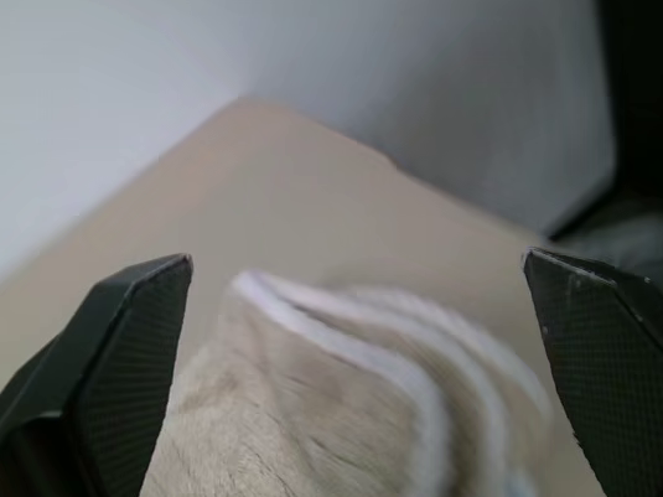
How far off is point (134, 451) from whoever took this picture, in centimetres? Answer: 7 centimetres.
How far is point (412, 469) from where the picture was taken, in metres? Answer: 0.15 metres.
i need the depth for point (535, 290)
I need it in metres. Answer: 0.10 metres.
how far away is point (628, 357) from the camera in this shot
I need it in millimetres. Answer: 72 millimetres.
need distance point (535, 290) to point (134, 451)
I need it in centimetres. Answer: 8 centimetres.
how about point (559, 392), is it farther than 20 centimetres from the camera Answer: Nope.
